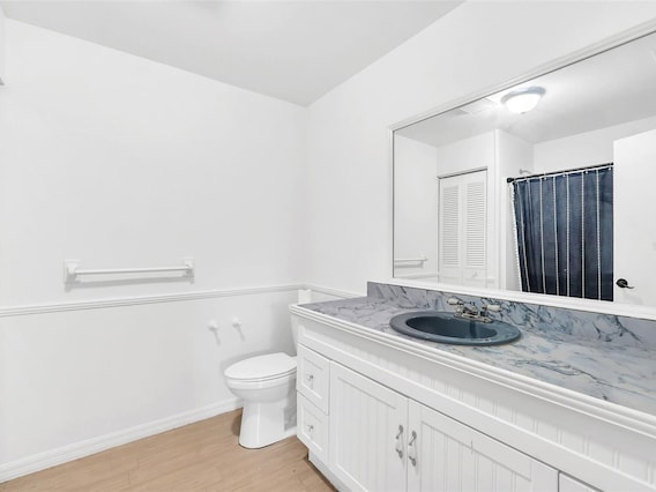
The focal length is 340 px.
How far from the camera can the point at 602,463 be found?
2.56ft

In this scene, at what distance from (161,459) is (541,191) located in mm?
2356

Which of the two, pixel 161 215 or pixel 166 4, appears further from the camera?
pixel 161 215

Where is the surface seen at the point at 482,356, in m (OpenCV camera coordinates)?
(0.48, 0.35, 1.06)

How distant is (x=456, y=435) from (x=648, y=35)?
4.76ft

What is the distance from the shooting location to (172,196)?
217cm

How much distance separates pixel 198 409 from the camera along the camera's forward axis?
2.26m

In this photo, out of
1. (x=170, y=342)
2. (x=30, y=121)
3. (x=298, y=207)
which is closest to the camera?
(x=30, y=121)

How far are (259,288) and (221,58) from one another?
5.11ft

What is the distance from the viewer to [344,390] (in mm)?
1521

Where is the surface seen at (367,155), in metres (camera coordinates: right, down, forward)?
(0.26, -0.59, 2.19)

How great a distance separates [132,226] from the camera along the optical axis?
2.03 metres

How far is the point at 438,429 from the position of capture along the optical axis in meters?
1.13

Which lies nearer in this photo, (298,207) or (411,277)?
(411,277)

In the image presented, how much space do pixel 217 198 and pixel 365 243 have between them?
1077 mm

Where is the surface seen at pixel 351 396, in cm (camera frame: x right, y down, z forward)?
(10, 67, 148)

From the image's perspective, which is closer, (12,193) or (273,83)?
(12,193)

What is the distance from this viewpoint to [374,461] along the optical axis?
136cm

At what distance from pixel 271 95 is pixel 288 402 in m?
2.20

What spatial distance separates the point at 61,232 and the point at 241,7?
1524 mm

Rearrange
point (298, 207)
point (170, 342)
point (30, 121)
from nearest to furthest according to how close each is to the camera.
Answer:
point (30, 121)
point (170, 342)
point (298, 207)

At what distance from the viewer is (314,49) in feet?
6.51

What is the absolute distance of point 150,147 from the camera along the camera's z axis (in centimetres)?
210
